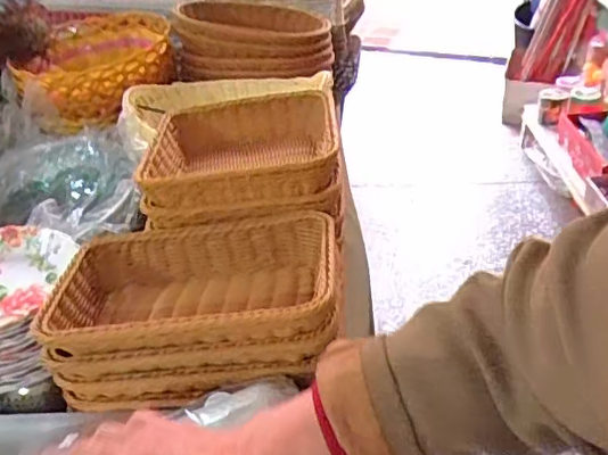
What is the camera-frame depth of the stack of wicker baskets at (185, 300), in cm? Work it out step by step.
Edges: (34, 334), (340, 298)
Actual size across the line of sight ≈ 31.3 cm
Size in pixels = √((340 - 34)² + (334 - 298)²) = 308 px
Focal length ≈ 650 px
Depth = focal length · actual size / size in pixels = 650 · 31.3 / 308 = 66.1 cm
